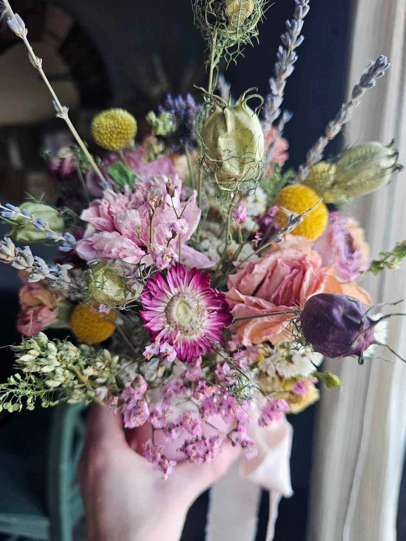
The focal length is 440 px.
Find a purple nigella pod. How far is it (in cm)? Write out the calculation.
Pixel: (337, 325)
Edge pixels: (303, 309), (373, 342)
Size in pixels = sqrt((373 - 303)^2 + (342 - 309)^2) = 77 px
Actual size ≈ 3.0 cm
Depth = focal length * actual size / size in pixels = 440 * 3.0 / 77 = 17.1 cm
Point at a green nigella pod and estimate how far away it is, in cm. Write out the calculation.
Pixel: (234, 143)
Edge pixels: (229, 187), (244, 92)
Size in pixels = sqrt((244 - 229)^2 + (187 - 92)^2) = 96 px
Actual size ≈ 3.9 cm
Depth = focal length * actual size / size in pixels = 440 * 3.9 / 96 = 17.9 cm
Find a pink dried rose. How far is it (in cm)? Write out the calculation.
Pixel: (280, 290)
Edge pixels: (235, 316), (330, 266)
Size in pixels = sqrt((330 - 235)^2 + (316 - 266)^2) = 107 px
Actual size ≈ 5.1 cm
Depth = focal length * actual size / size in pixels = 440 * 5.1 / 107 = 21.0 cm
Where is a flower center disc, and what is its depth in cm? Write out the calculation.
Pixel: (183, 313)
Edge pixels: (177, 294), (191, 333)
Size in pixels = sqrt((191 - 177)^2 + (333 - 294)^2) = 41 px
Actual size ≈ 1.9 cm
Depth = focal length * actual size / size in pixels = 440 * 1.9 / 41 = 20.4 cm
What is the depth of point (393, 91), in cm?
28.0
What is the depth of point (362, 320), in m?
0.171
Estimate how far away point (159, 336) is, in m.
0.191
